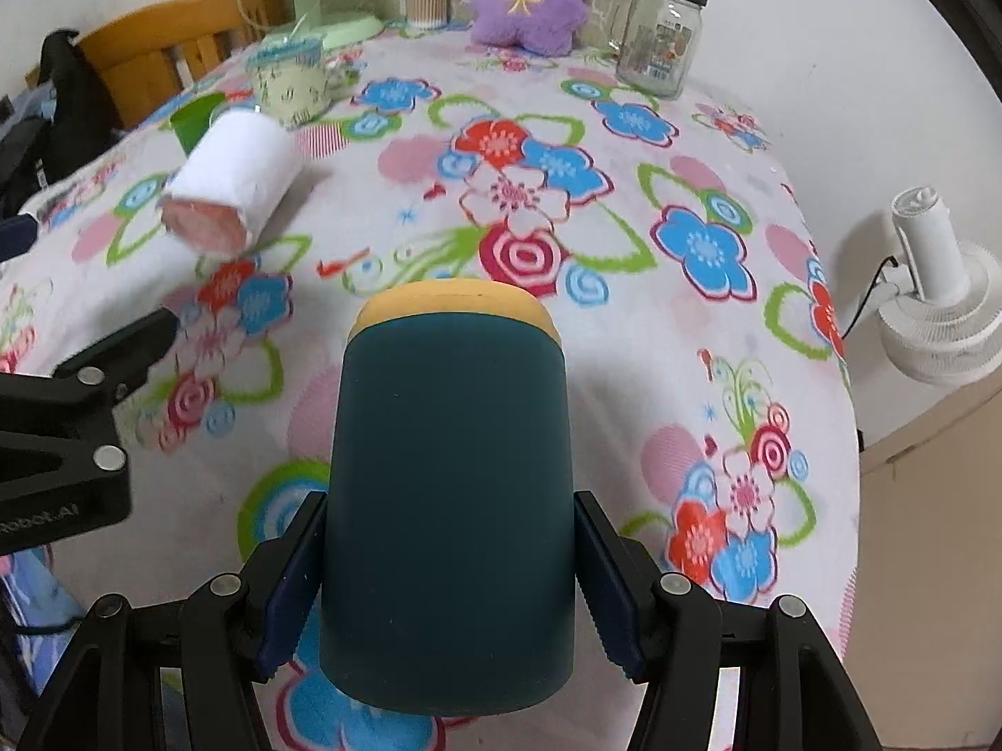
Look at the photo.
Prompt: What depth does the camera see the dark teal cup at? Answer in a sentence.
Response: I'd estimate 3 inches.

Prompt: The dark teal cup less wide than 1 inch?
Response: no

